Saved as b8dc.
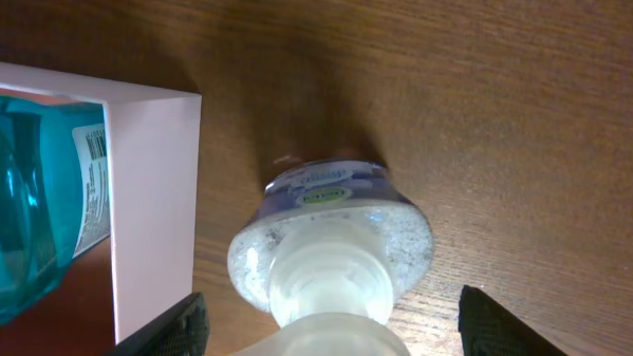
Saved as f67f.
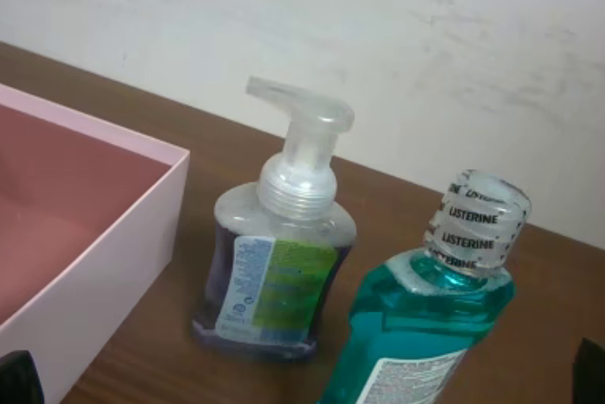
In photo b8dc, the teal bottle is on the left.
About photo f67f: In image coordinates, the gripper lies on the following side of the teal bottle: left.
